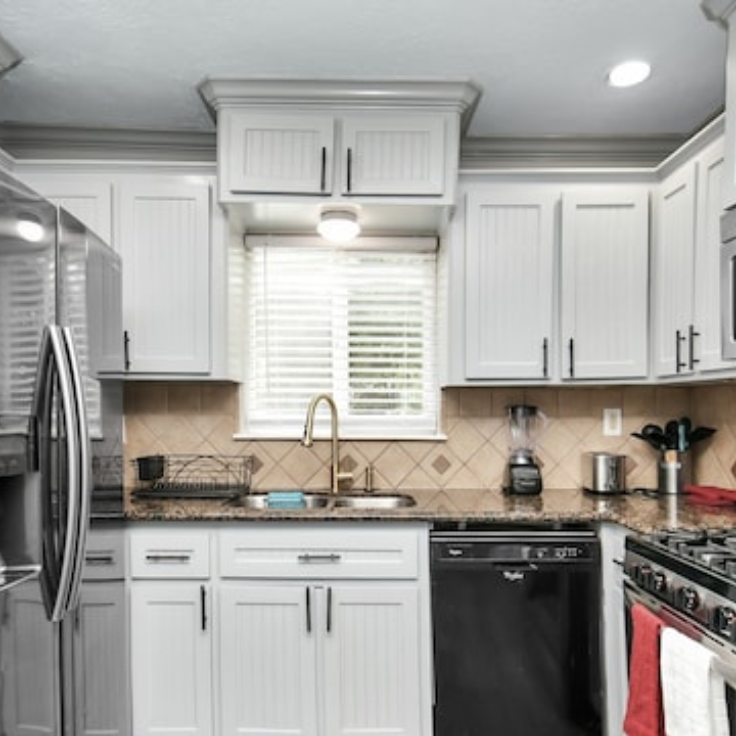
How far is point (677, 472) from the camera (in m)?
2.899
